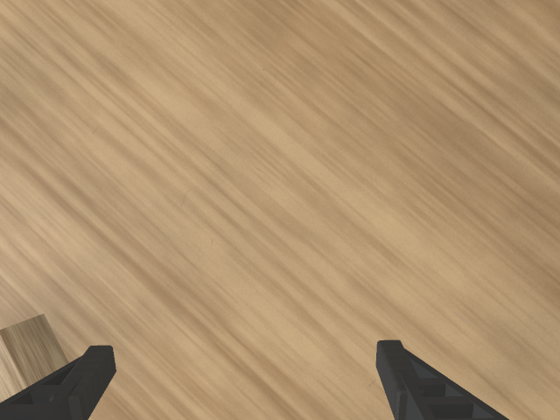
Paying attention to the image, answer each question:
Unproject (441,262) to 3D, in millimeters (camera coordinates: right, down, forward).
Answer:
(76, 24, 191)

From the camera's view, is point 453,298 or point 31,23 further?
point 31,23

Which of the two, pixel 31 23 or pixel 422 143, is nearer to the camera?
pixel 422 143

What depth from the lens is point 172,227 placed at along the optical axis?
0.685 feet

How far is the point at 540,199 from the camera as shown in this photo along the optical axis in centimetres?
18.5

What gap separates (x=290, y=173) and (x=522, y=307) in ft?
0.405

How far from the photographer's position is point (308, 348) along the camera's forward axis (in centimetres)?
20.0

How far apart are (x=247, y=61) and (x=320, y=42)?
37 mm

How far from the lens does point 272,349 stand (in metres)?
0.203

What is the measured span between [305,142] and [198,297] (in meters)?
0.095

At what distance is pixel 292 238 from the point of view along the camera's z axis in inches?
7.89

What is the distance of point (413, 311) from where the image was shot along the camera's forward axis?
193 millimetres

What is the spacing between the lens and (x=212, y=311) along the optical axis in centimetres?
20.7

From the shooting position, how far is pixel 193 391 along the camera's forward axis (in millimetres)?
209

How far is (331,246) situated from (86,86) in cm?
15.2

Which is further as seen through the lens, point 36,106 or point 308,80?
point 36,106

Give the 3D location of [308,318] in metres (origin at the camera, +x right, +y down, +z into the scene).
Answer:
(0.014, 0.053, 0.200)
